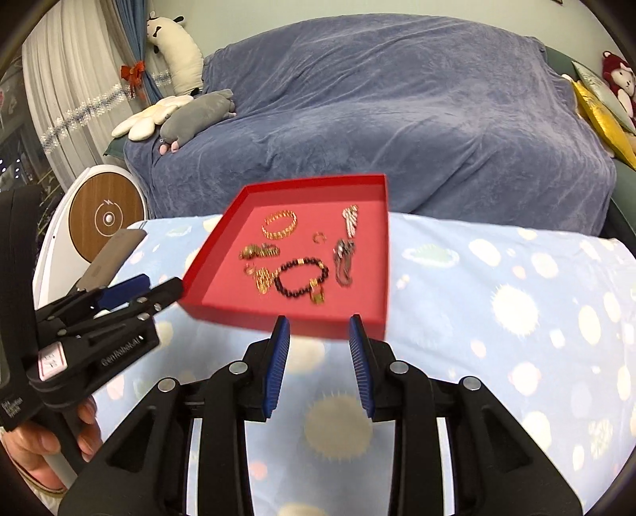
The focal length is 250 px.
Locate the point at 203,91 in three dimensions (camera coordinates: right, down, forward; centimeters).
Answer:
(-74.1, -107.9, 118.6)

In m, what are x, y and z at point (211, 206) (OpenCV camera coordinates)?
(-0.458, -0.220, 0.963)

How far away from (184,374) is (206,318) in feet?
0.246

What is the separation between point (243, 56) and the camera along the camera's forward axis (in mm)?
1022

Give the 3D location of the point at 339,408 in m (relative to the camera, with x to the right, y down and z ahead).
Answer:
(0.019, 0.133, 0.187)

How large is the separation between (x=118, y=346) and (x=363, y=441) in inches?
7.57

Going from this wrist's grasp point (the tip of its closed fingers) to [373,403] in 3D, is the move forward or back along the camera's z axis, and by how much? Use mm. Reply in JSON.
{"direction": "back", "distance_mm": 61}

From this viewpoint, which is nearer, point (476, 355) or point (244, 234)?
point (476, 355)

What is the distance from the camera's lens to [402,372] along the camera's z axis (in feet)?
0.246

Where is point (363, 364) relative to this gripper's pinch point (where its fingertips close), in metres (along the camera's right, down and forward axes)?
(0.016, 0.004, -0.044)

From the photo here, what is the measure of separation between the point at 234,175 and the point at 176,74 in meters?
1.250

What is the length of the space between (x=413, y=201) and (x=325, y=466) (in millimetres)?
712

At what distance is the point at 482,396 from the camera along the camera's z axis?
5.7 centimetres

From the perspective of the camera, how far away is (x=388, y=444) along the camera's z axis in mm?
155

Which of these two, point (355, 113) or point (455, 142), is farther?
point (355, 113)

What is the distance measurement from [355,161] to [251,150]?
369 millimetres

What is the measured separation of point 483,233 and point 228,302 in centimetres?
36.3

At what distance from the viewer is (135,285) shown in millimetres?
169

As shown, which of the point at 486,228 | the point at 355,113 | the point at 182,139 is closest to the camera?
the point at 486,228

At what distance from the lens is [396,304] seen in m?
0.247

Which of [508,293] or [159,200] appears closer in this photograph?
[508,293]

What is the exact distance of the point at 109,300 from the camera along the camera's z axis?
0.141 metres

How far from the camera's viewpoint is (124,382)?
8.78 inches

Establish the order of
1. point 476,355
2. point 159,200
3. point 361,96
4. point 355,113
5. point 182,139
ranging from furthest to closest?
point 159,200
point 182,139
point 361,96
point 355,113
point 476,355

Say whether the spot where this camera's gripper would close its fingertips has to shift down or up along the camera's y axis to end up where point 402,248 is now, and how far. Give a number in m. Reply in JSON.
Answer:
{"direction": "up", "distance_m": 0.048}

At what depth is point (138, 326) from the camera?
0.097 metres

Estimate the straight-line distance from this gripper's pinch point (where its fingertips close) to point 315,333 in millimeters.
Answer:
105
